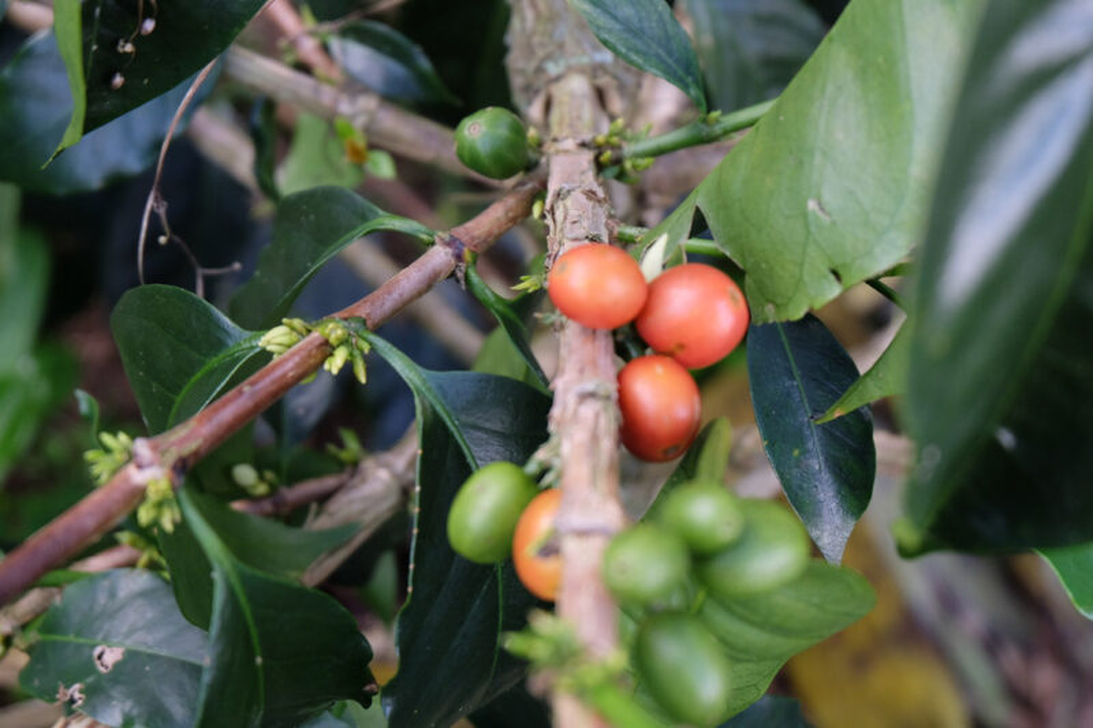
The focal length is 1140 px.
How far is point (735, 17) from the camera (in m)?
0.29
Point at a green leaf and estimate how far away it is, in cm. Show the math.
Location: (443, 577)
Opposite edges: (446, 724), (470, 374)
Size in pixels = √((470 − 446)² + (724 − 374)²) = 351 px
Real size ≈ 5.7 cm
Distance = focal length × real size ÷ size in pixels = 1140 × 5.7 ÷ 351 = 18.5 cm
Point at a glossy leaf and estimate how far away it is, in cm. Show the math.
Location: (799, 439)
Opposite edges: (783, 324), (840, 556)
Size in pixels = √((840 − 783)² + (556 − 324)²) = 239 px
Real size ≈ 4.2 cm
Distance = focal length × real size ÷ size in pixels = 1140 × 4.2 ÷ 239 = 20.0 cm
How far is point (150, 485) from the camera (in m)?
0.15
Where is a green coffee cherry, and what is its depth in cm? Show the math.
Location: (683, 668)
Opposite edges: (652, 616), (717, 723)
Size in pixels = √((717 − 652)² + (723 − 616)²) = 125 px
Real size ≈ 1.4 cm
Distance = focal length × real size ÷ size in pixels = 1140 × 1.4 ÷ 125 = 12.8 cm
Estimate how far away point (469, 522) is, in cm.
14.6
